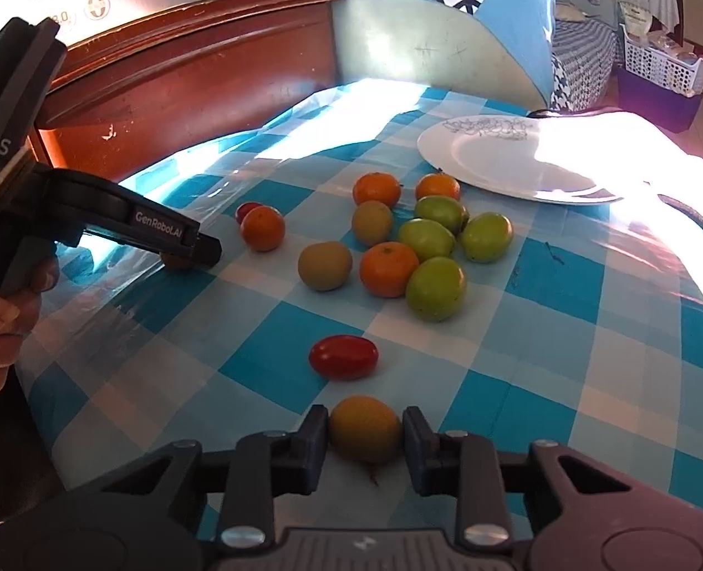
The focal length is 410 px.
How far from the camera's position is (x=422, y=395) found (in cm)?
17.7

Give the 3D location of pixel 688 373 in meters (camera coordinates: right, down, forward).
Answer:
(0.180, 0.043, 0.162)

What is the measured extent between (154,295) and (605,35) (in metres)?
1.757

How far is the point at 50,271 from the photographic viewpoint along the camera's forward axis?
161mm

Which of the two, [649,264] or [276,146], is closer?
[649,264]

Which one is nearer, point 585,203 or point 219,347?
point 219,347

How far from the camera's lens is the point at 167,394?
192 mm

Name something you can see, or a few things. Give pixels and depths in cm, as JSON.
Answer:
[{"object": "white basket", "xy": [658, 65], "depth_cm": 116.4}, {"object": "yellow-brown fruit", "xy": [365, 427], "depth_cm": 12.9}, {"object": "red tomato", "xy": [343, 356], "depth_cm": 18.2}, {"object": "blue cushion", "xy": [524, 24], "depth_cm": 40.4}]

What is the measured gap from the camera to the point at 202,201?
1.139 feet

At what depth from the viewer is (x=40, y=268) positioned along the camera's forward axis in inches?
6.12

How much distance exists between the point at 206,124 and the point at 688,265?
0.481m

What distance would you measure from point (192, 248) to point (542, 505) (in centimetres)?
18.3

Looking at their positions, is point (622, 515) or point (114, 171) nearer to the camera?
point (622, 515)

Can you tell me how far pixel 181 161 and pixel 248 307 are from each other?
260 mm

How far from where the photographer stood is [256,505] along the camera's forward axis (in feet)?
0.208

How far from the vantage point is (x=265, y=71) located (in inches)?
18.37

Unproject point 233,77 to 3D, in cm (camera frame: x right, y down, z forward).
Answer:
(-13.9, -24.7, 43.0)

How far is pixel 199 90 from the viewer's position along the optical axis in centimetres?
39.7
